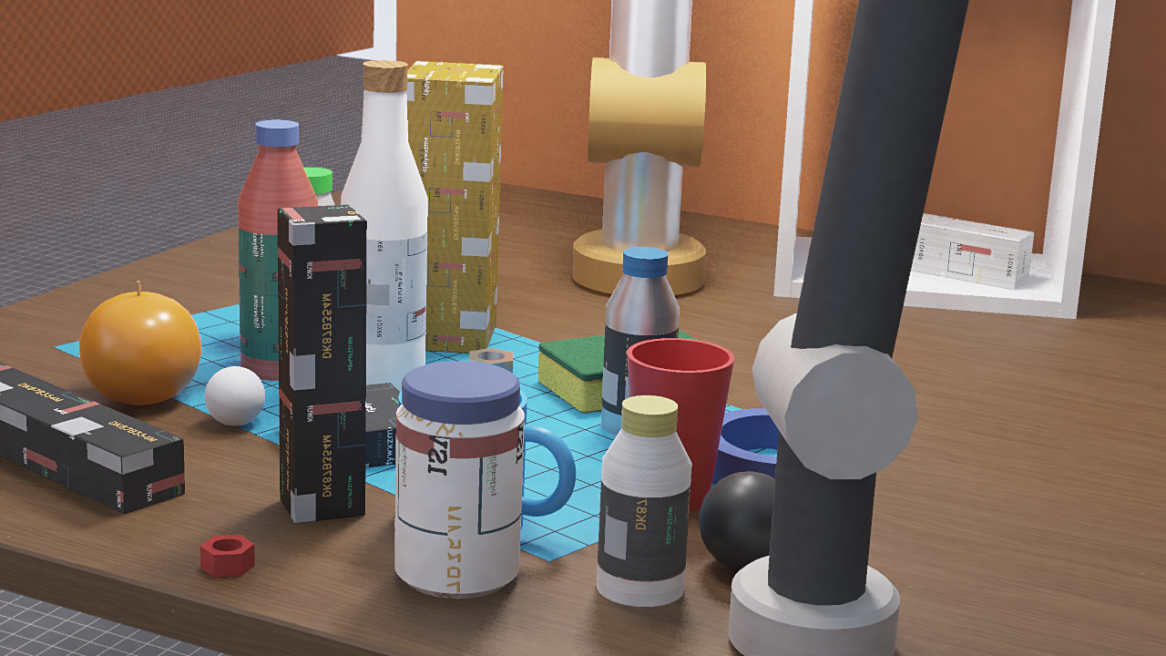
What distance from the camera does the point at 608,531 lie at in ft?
3.33

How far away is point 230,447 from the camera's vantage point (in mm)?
1216

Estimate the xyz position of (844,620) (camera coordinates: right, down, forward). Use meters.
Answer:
(0.131, 0.146, 0.935)

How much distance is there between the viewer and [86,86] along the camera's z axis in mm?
5519

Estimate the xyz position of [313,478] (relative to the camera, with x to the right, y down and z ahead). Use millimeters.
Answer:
(-158, 89, 1100)

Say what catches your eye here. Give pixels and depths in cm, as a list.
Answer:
- bottle (644,507): 99.9 cm

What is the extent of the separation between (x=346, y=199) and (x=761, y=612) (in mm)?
483

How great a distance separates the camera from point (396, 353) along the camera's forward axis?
1307mm

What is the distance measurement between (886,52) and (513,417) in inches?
11.20

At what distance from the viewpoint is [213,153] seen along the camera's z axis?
196.03 inches

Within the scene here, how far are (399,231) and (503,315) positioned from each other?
24.8 centimetres

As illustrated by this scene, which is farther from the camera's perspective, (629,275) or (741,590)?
(629,275)

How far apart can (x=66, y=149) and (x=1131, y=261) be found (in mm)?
3773

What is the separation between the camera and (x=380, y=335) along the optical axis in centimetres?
130.1

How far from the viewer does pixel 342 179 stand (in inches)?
187.34

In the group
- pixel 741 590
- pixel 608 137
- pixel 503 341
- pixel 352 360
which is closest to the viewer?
pixel 741 590

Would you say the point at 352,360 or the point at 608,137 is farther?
the point at 608,137

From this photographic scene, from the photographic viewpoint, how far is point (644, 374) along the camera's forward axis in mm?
1116
